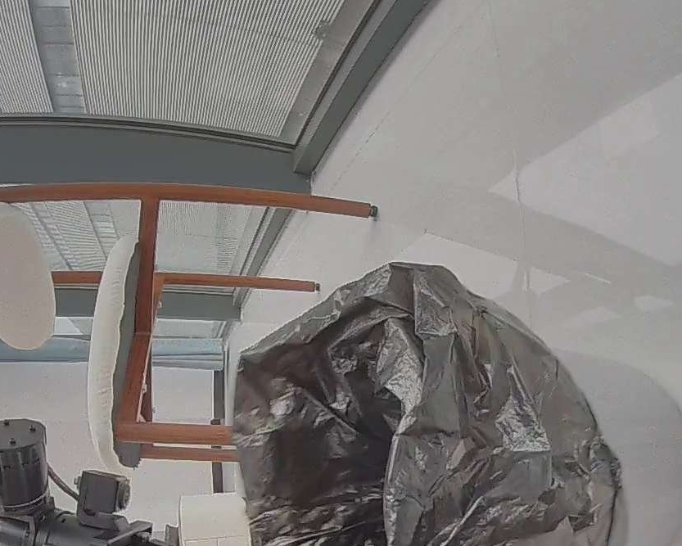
the point at 393,21 observed depth	0.748 metres
the point at 508,277 observed depth	0.428 metres
the point at 420,115 observed depth	0.669 metres
the point at 558,78 observed depth	0.394 metres
the point at 569,295 observed depth	0.349 metres
the point at 264,31 observed depth	0.860 metres
the point at 590,356 camera range	0.316 metres
